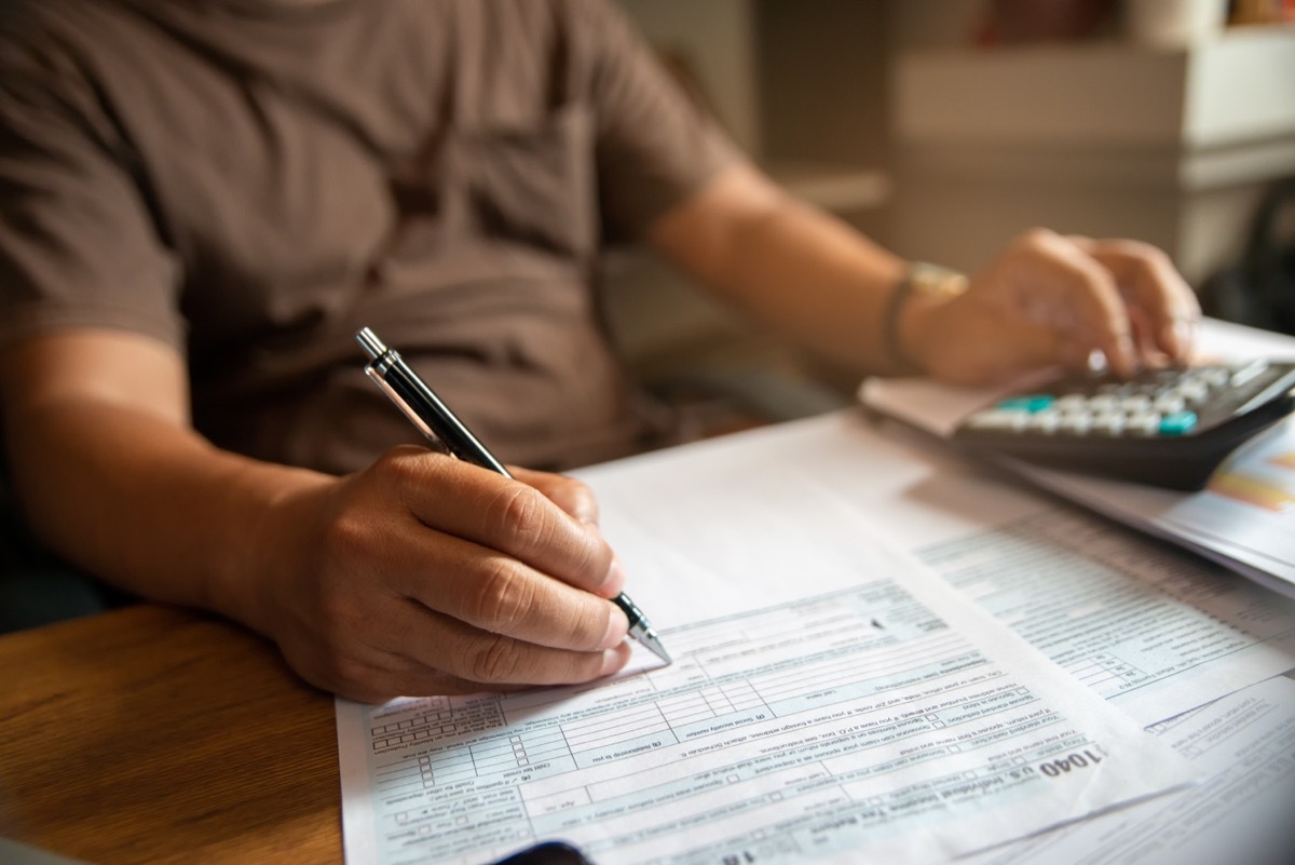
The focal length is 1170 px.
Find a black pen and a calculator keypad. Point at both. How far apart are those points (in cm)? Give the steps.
Black pen: pixel (461, 444), depth: about 35.7 cm
Calculator keypad: pixel (1127, 404), depth: about 45.1 cm
Gap in the image plane: about 24.1 cm
Depth gap = 45.1 - 35.7 = 9.4 cm
Distance = sqrt(gap in the image plane^2 + depth gap^2) = sqrt(24.1^2 + 9.4^2) = 25.9 cm
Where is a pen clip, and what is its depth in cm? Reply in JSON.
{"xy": [406, 408], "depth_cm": 35.4}
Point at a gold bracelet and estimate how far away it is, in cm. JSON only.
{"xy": [915, 287], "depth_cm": 60.2}
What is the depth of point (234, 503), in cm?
39.5
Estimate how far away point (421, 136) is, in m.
0.616
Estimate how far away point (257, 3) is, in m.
0.560
